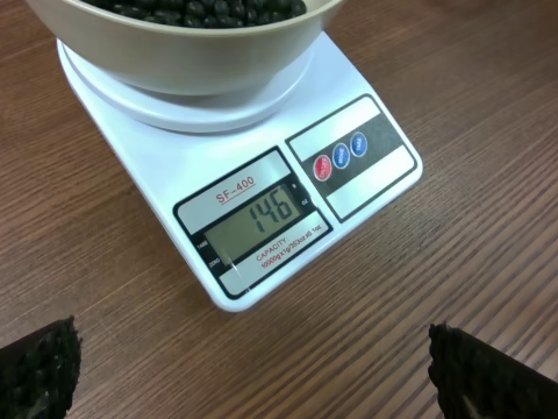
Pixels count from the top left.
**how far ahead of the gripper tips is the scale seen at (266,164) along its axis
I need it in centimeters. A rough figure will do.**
12

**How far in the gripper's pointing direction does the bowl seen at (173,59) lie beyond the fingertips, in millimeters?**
76

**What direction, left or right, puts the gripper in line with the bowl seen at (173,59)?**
left

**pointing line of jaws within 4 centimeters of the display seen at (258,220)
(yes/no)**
yes

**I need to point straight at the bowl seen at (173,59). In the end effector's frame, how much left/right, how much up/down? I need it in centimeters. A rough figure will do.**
left by 3, up by 6

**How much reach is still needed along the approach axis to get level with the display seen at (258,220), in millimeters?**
104

